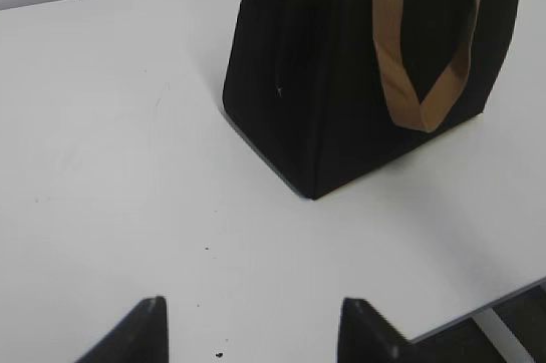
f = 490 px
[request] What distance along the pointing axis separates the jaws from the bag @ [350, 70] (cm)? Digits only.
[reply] 25.5
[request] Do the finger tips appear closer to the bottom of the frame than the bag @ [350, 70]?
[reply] yes
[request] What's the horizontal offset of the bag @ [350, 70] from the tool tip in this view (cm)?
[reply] 6.9 to the right
